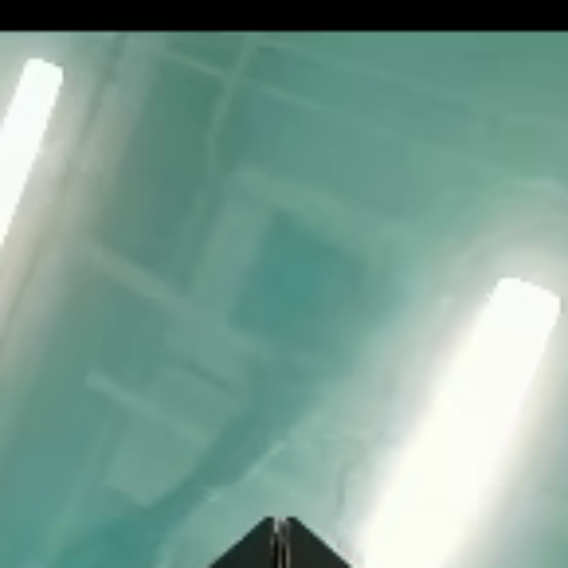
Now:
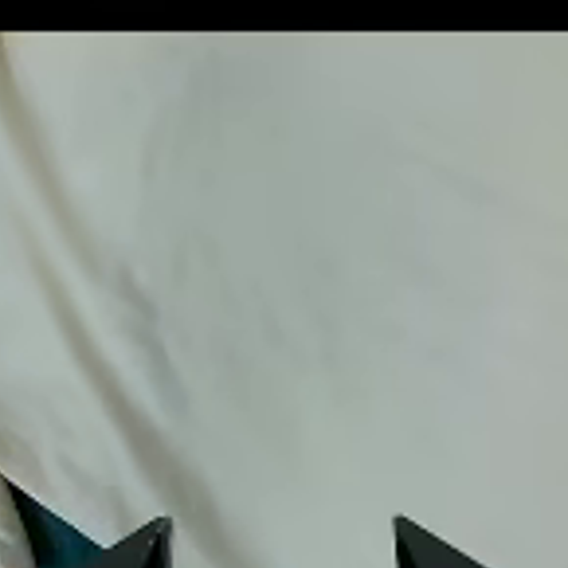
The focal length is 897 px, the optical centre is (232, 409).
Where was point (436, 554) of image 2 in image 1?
on the gripper
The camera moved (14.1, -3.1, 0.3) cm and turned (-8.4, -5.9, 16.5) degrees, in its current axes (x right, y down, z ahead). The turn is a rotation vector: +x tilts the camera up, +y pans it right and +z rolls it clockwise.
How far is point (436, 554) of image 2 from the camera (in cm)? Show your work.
Match in image 1: it moves with the camera, so can't triangulate
Depth ≈ 14.5 cm
